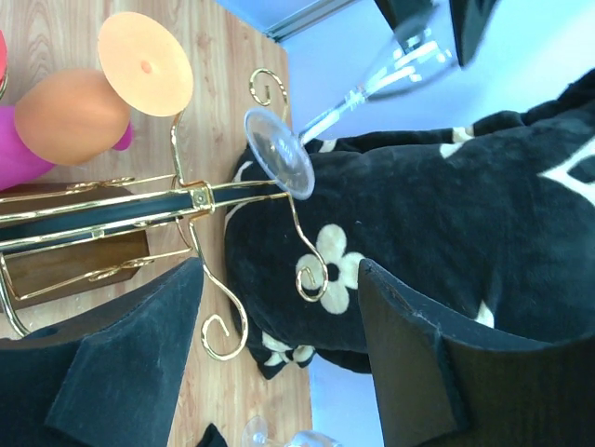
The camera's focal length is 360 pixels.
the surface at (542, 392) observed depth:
4.5cm.
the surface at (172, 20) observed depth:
62.8cm.
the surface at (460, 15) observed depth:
25.8cm.
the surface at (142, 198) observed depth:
23.7cm.
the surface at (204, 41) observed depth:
68.6cm.
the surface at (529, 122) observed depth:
49.8cm.
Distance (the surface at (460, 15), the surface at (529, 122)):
31.7cm.
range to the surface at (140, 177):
54.5cm.
